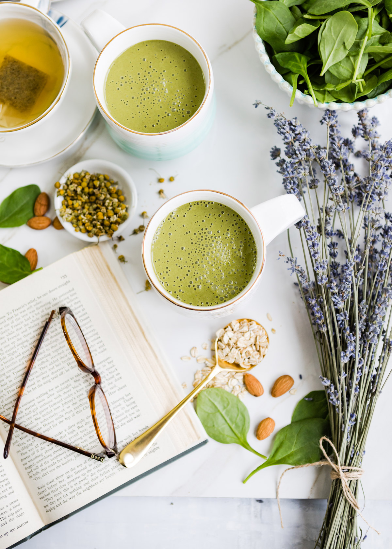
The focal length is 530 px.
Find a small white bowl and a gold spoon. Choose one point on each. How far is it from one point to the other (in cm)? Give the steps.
Small white bowl: pixel (113, 175), depth ≈ 46.5 cm
Gold spoon: pixel (160, 425), depth ≈ 44.0 cm
Difference in the image plane ≈ 21.8 cm
Depth difference = 46.5 − 44.0 = 2.5 cm
Total distance = √(difference in the image plane² + depth difference²) = √(21.8² + 2.5²) = 21.9 cm
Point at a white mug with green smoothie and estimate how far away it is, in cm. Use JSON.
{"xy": [212, 249], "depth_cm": 40.0}
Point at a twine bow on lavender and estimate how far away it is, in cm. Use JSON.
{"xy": [334, 476], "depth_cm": 42.5}
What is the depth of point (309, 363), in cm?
46.2
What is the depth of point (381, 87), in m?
0.411
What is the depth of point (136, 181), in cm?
47.5
